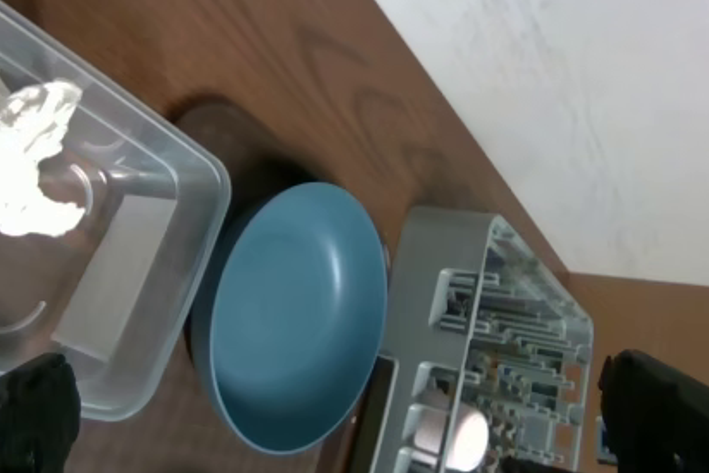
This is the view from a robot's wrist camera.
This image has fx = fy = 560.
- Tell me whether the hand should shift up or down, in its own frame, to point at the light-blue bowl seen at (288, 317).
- Move down.
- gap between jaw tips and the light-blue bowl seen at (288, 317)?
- I estimate 388 millimeters.
